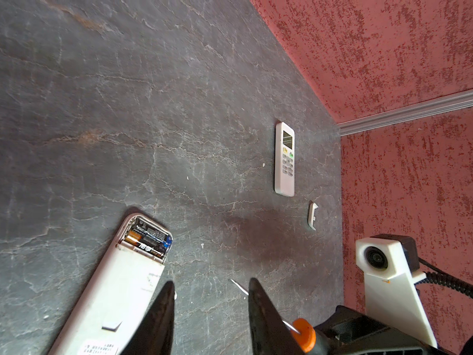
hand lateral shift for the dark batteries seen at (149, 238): Left: 0.06 metres
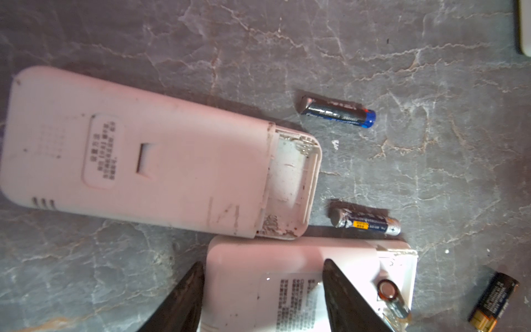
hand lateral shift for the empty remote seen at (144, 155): Left: 0.05 metres
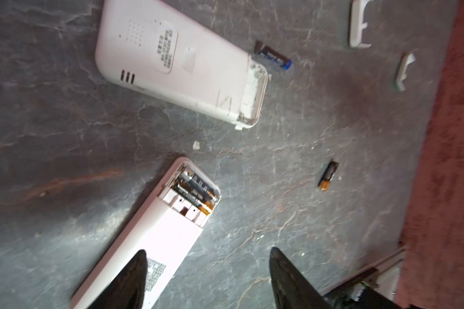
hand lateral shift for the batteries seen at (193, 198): Left: 0.01 metres
